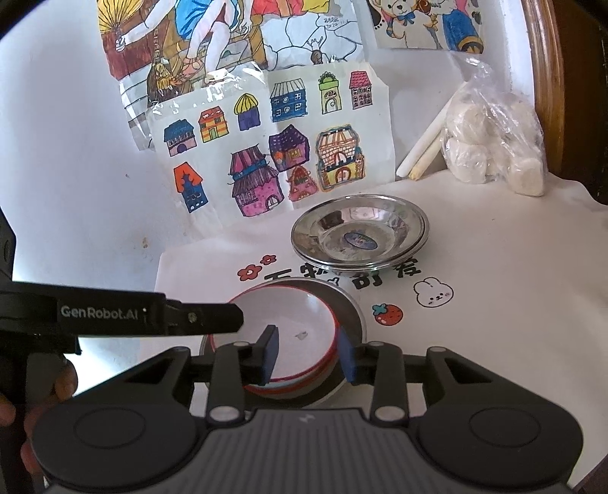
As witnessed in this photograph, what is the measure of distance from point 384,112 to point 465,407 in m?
0.47

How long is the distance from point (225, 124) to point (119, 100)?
0.18 meters

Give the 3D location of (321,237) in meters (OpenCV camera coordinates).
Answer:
(0.018, -0.034, 0.364)

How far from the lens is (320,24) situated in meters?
0.31

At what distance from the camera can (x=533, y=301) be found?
0.716 ft

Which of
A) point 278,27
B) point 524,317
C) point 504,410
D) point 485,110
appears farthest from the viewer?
point 485,110

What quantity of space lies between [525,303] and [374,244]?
192 mm

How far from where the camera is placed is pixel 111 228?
402mm

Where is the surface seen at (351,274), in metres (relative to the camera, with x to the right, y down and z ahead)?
(0.048, 0.012, 0.308)

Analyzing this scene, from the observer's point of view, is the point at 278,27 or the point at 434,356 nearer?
the point at 434,356

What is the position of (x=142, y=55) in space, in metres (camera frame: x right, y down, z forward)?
(-0.236, -0.298, 0.266)

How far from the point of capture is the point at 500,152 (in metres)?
0.36

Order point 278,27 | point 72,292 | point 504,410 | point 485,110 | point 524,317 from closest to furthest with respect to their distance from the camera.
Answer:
point 504,410
point 72,292
point 524,317
point 278,27
point 485,110

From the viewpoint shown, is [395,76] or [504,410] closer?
[504,410]

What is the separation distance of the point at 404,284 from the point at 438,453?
0.26m

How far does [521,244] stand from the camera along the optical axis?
0.28 m

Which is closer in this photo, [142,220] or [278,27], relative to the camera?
[278,27]

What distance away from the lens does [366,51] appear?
34.5 centimetres

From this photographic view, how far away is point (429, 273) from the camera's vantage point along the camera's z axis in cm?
29.0

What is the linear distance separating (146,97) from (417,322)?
17.87 inches

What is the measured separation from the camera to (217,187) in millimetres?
421

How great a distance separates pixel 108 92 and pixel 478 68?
0.60m

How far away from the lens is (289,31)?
1.008 feet
